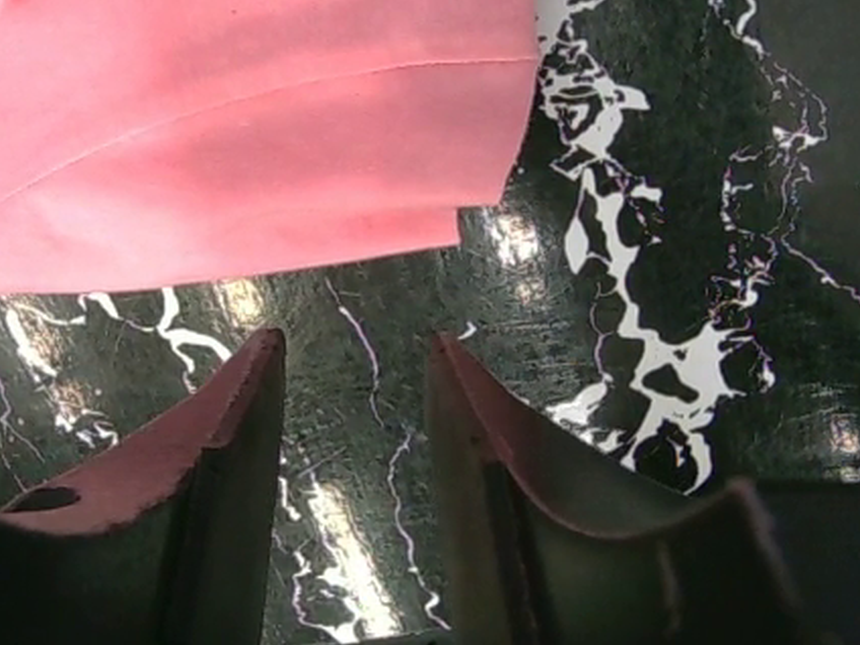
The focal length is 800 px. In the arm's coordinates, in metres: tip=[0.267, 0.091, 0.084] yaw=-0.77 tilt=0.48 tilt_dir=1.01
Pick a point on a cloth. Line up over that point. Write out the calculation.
Cloth: pixel (69, 21)
Where the gripper would land: (382, 215)
Offset right in the picture ≈ -0.081 m
Offset up in the picture ≈ 0.051 m
Picture right, in the arm's axes = (cos(yaw), sin(yaw)) = (cos(-0.77), sin(-0.77)) = (0.718, -0.696)
Picture up, in the arm's axes = (-sin(yaw), cos(yaw)) = (0.696, 0.718)
Move = offset right · picture right + offset up · picture up = -0.081 · (0.718, -0.696) + 0.051 · (0.696, 0.718) = (-0.023, 0.093) m
Target = tip + move = (0.267, 0.091) + (-0.023, 0.093) = (0.244, 0.184) m
Distance to move = √((-0.023)² + 0.093²) = 0.096 m
Lined up before moving (within 0.02 m)? 0.096 ≥ 0.02, so no
